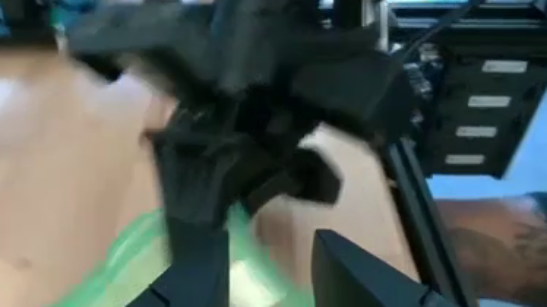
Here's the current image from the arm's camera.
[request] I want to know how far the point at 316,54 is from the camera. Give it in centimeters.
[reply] 23.2cm
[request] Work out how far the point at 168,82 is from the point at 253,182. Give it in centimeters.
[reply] 7.0cm
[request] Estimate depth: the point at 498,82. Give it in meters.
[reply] 0.558m
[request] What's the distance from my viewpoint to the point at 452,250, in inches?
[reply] 12.2in
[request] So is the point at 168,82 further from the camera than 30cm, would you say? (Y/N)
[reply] N
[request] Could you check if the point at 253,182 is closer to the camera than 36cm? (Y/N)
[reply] Y
